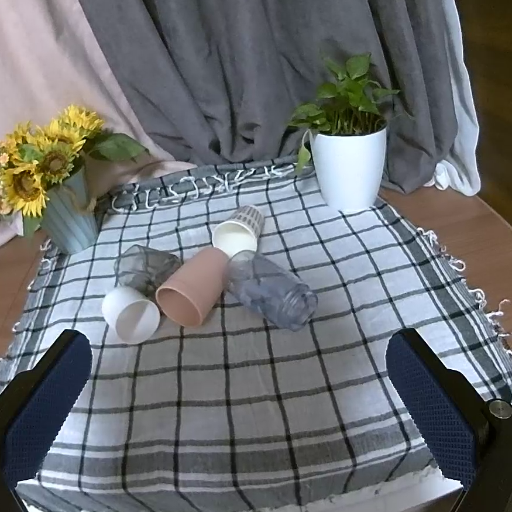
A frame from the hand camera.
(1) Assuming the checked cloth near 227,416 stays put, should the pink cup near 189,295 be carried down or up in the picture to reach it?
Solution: down
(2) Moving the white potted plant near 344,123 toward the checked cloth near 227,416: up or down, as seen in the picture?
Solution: down
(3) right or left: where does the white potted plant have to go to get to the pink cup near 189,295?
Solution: left
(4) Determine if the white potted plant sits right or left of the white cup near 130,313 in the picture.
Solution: right
